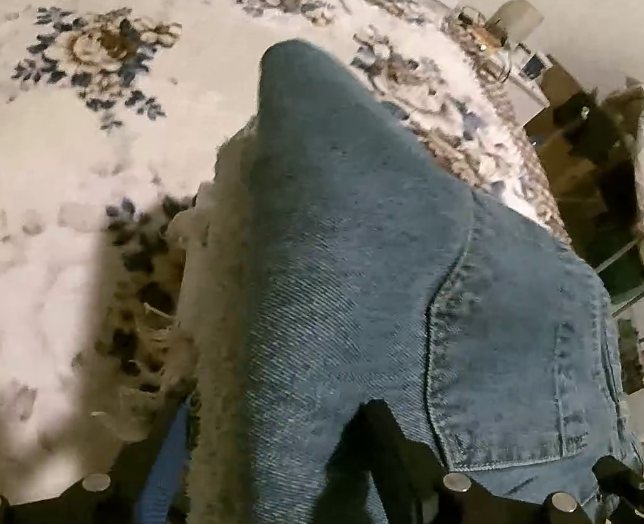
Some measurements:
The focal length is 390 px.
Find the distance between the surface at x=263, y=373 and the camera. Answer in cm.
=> ~9.4 centimetres
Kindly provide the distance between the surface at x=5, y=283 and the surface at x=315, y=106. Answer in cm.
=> ~22.8 centimetres
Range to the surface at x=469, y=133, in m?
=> ~0.599 metres
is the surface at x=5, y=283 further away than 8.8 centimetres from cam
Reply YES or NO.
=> YES
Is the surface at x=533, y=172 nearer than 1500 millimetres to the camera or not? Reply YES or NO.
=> YES
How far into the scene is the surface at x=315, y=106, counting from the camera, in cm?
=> ~13.0 centimetres
